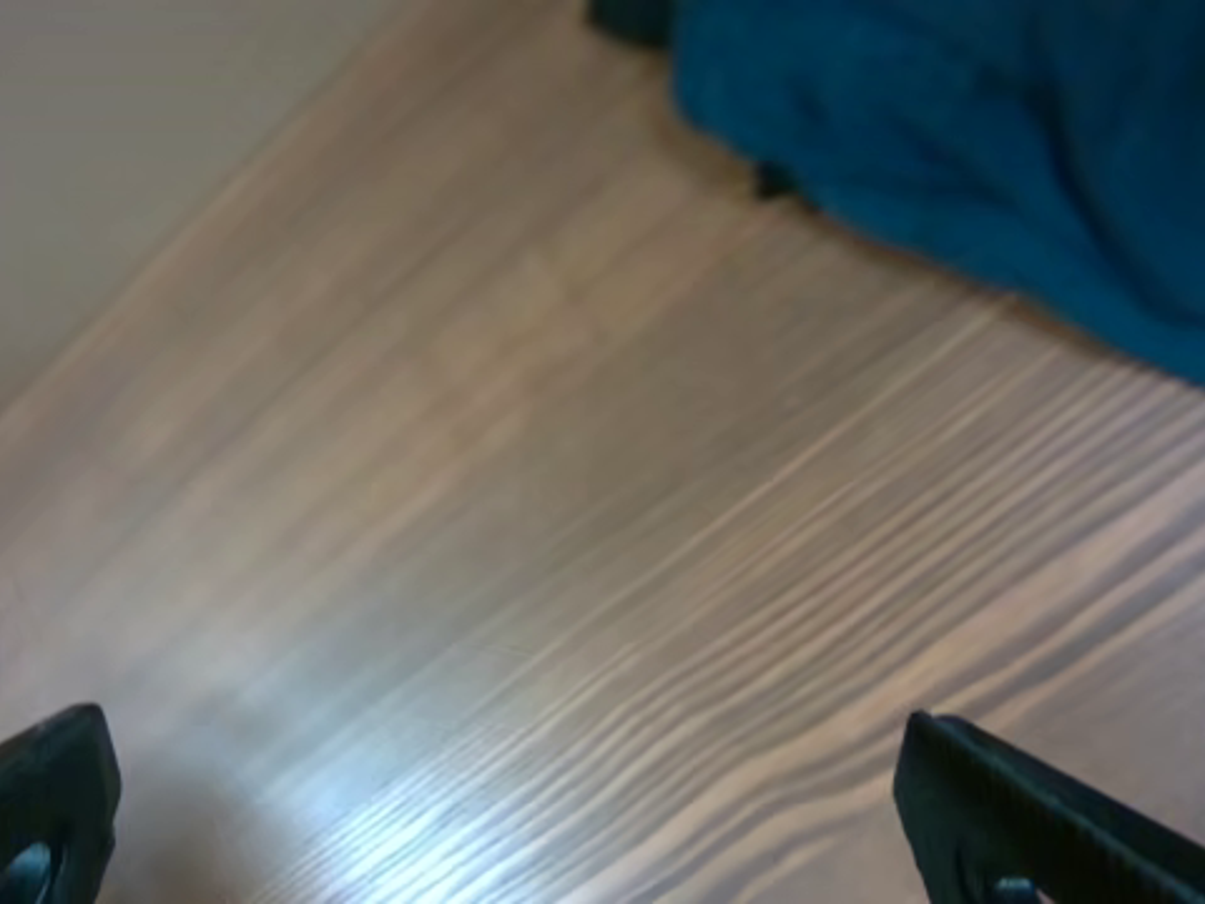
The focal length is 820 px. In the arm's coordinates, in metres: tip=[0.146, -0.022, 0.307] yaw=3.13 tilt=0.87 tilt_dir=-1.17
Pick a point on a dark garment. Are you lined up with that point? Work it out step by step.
Dark garment: pixel (1075, 141)
Where the gripper would land if lowered vertically: (825, 746)
Offset right in the image ≈ 0.137 m
Offset up in the image ≈ 0.249 m
Image right, in the arm's axes = (cos(yaw), sin(yaw)) = (cos(3.13), sin(3.13)) = (-1.000, 0.012)
Image up, in the arm's axes = (-sin(yaw), cos(yaw)) = (-0.012, -1.000)
Move = offset right × image right + offset up × image up = 0.137 × (-1.000, 0.012) + 0.249 × (-0.012, -1.000) = (-0.140, -0.247) m
New position = tip + move = (0.146, -0.022) + (-0.140, -0.247) = (0.006, -0.269) m
Length of the move = √((-0.140)² + (-0.247)²) = 0.284 m
Lined up (within 0.02 m)? 0.284 ≥ 0.02, so no
